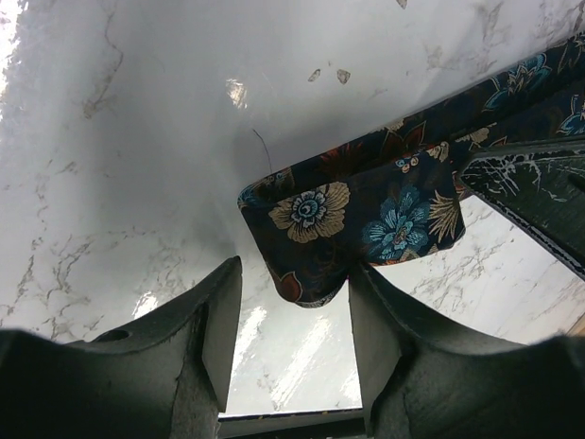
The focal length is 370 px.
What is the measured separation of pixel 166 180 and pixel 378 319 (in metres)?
0.082

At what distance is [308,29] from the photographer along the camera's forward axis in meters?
0.121

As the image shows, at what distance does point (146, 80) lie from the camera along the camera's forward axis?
10.9cm

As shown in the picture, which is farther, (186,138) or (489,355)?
(186,138)

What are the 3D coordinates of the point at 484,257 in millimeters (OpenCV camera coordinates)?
(123, 24, 234)

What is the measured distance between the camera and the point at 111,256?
0.132 m

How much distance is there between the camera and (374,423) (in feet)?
0.323

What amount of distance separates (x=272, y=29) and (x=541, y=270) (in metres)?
0.269

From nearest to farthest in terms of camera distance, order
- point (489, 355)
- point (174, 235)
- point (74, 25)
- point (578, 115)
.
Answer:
1. point (489, 355)
2. point (74, 25)
3. point (174, 235)
4. point (578, 115)

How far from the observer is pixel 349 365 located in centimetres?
23.2

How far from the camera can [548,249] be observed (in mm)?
128

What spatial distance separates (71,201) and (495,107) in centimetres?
17.3

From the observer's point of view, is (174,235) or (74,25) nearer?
(74,25)

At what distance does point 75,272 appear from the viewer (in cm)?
13.0

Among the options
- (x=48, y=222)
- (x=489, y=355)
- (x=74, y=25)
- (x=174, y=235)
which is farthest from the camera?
(x=174, y=235)

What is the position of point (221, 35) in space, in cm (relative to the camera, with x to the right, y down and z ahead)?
(-2.1, -5.5, 11.1)

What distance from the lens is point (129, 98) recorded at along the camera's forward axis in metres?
0.110

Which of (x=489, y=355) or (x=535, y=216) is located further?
(x=535, y=216)

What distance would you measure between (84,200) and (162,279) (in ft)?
0.140

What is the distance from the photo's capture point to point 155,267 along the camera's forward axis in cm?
14.2

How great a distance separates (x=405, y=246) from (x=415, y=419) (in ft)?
0.259

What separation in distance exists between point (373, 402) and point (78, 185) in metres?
0.109

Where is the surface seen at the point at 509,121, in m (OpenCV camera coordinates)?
(0.097, -0.044, 0.163)
